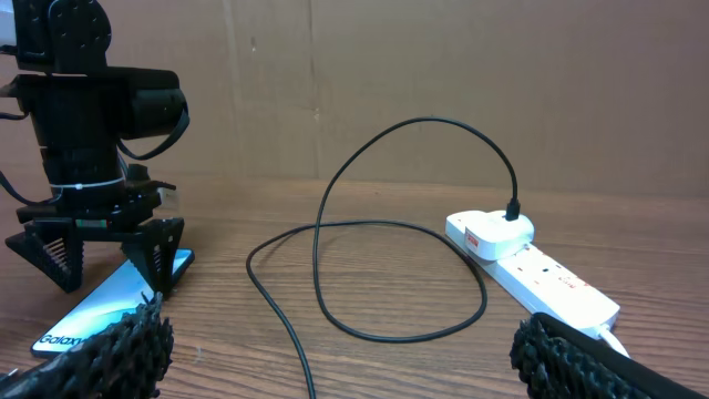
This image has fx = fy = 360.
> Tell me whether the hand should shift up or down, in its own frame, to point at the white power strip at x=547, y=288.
down
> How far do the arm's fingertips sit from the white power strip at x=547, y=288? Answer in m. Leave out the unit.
0.302
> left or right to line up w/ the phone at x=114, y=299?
left
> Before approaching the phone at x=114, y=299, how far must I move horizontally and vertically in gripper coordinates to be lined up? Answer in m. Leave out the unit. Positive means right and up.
-0.241, -0.173
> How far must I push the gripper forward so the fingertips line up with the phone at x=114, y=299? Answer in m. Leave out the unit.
0.212
